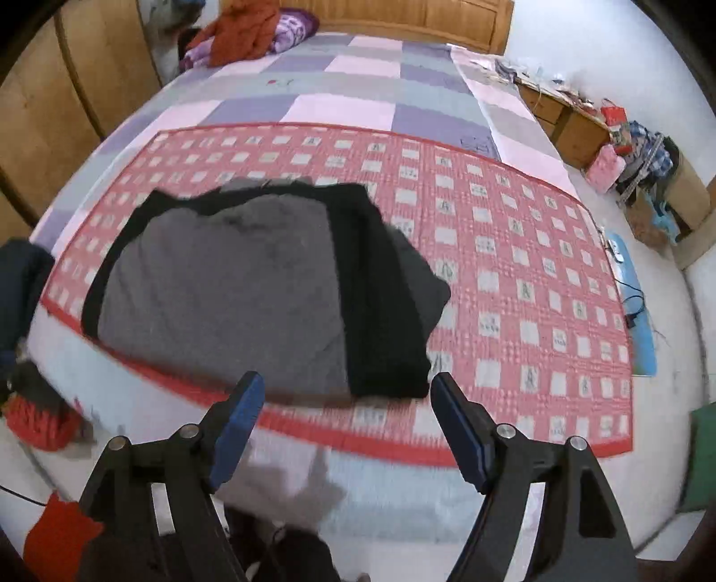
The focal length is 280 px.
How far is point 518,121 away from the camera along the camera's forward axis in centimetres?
73.9

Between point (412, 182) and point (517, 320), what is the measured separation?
31.7cm

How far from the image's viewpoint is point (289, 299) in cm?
29.5

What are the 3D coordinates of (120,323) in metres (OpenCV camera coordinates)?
(-0.306, 0.028, 0.273)

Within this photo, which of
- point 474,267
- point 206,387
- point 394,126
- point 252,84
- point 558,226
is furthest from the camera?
point 252,84

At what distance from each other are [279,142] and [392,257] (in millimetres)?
455

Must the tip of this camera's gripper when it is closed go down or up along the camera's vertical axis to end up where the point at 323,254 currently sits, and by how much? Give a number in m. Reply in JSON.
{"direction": "up", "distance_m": 0.091}

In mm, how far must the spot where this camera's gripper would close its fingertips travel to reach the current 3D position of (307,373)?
160

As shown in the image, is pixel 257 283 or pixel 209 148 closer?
pixel 257 283

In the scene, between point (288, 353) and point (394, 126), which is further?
point (394, 126)

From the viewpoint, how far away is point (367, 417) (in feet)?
1.029

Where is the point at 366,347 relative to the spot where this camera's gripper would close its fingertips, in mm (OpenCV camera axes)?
(14, 8, 145)

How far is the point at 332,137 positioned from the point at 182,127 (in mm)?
528

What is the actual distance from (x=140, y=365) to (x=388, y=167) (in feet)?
1.870

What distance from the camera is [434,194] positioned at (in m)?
0.478

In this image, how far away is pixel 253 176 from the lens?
0.500 m

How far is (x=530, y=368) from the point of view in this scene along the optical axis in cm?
35.0

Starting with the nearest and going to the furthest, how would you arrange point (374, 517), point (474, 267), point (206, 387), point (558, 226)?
point (374, 517) → point (206, 387) → point (474, 267) → point (558, 226)

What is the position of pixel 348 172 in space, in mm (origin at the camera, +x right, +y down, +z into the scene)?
(-4, -253, 500)

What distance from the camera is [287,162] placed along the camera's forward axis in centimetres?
51.8

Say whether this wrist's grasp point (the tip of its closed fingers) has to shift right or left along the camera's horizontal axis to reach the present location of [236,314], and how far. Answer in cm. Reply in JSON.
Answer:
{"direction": "left", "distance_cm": 12.8}

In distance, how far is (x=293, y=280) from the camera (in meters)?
0.301

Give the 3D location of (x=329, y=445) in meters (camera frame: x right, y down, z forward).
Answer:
(-0.026, 0.170, 0.298)

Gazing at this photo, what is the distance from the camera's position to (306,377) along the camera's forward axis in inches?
10.94

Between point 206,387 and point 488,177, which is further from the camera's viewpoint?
point 488,177

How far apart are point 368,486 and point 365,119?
2.542 feet

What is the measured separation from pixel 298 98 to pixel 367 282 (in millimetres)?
742
